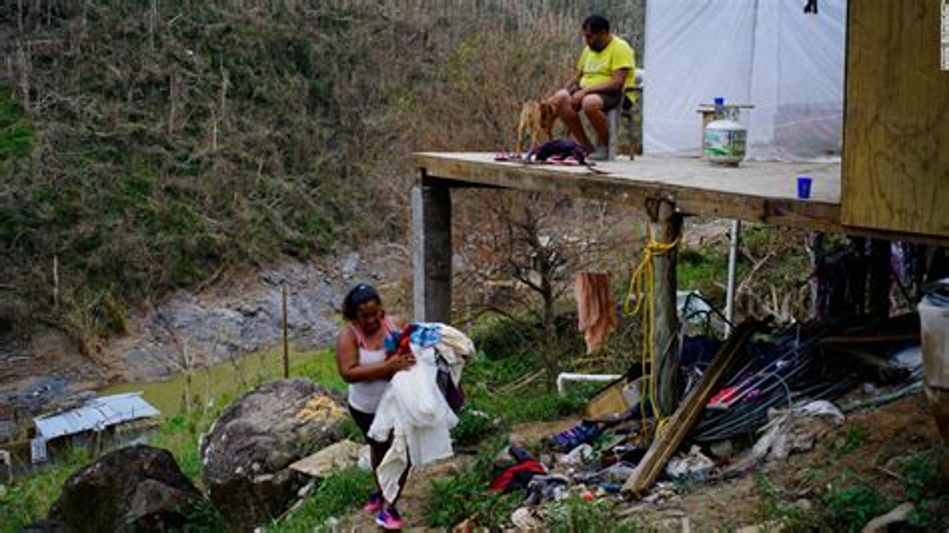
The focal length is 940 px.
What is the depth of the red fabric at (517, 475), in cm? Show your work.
Endpoints: (489, 488), (544, 466)
Actual size ~ 37.9 cm
Apparent size = sqrt((544 - 489)**2 + (488 - 466)**2) = 59 px
Depth = focal length * actual size / apparent size = 940 * 37.9 / 59 = 603.8 cm
